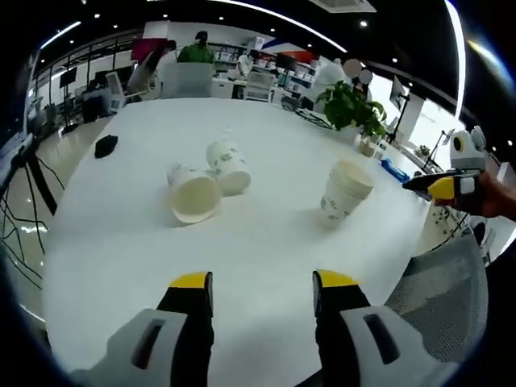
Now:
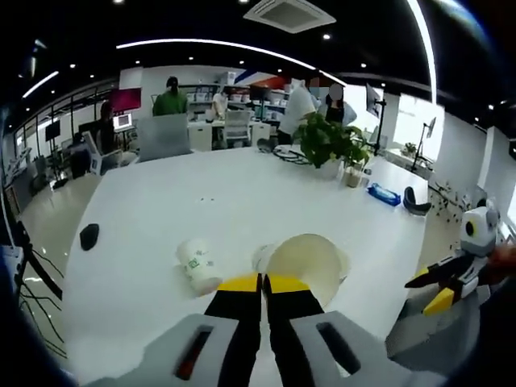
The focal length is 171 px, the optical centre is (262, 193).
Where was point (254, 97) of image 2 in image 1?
[279, 65]
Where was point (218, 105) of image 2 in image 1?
[242, 66]
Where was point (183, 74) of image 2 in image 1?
[210, 33]
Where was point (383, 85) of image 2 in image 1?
[410, 84]
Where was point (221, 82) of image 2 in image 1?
[248, 45]
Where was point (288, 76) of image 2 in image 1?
[317, 52]
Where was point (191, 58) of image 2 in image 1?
[221, 18]
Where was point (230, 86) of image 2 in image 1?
[257, 51]
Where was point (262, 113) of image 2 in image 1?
[285, 81]
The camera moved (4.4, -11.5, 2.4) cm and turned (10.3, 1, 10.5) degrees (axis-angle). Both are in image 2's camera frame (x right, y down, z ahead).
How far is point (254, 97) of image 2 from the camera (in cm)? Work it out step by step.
In image 1: (279, 65)
Lens distortion: too large to triangulate
Depth by eye ≈ 340.0 cm
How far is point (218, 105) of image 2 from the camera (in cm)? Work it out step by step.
In image 1: (242, 66)
Lens distortion: too large to triangulate
Depth by eye ≈ 333.4 cm
